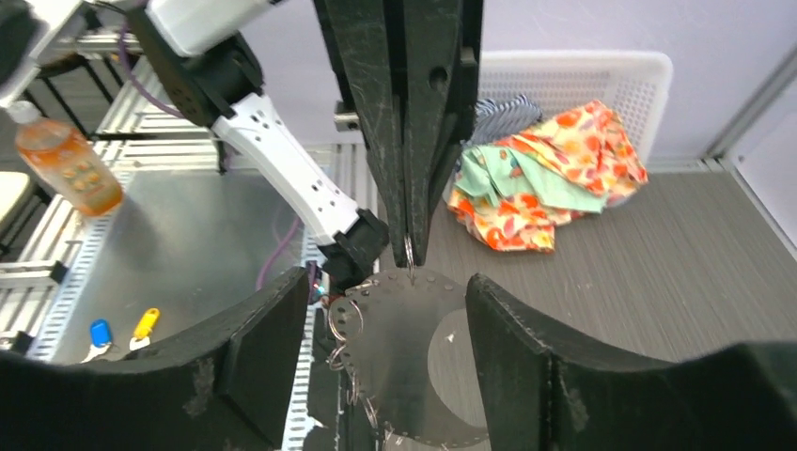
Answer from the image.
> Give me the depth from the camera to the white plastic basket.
66.2 centimeters
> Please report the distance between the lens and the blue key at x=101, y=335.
57.7 centimeters
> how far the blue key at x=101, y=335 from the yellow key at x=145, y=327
6.0 centimeters
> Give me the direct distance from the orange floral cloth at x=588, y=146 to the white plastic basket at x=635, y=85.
13.2 centimeters
